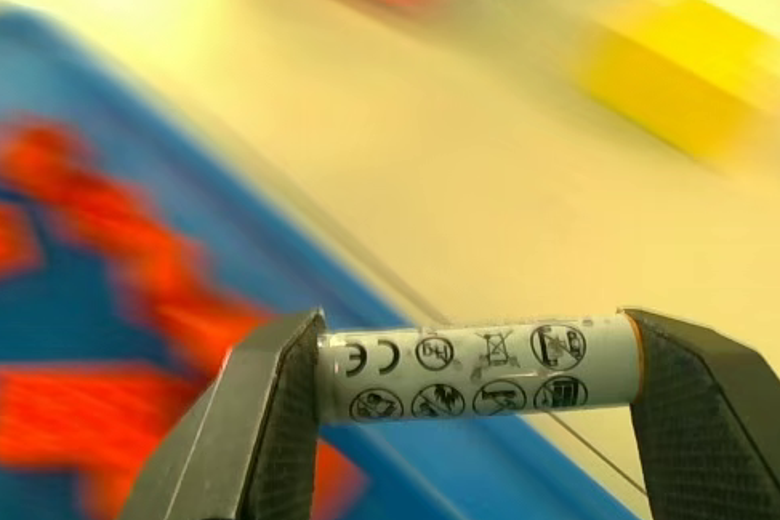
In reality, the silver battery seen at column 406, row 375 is 0.5 inches wide.
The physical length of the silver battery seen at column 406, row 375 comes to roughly 1.8 inches.
